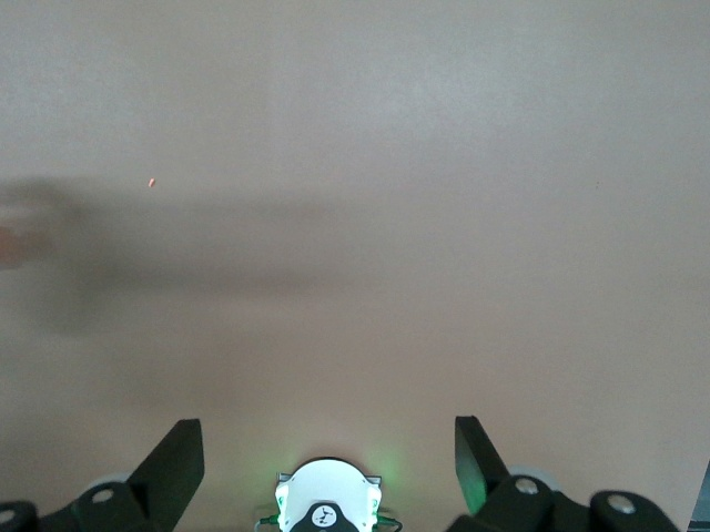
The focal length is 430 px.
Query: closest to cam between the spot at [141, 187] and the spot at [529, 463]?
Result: the spot at [141, 187]
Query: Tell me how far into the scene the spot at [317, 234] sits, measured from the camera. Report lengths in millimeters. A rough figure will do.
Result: roughly 640 mm
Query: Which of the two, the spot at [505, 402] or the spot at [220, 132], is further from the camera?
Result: the spot at [505, 402]
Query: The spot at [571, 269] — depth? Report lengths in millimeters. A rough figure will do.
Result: roughly 652 mm
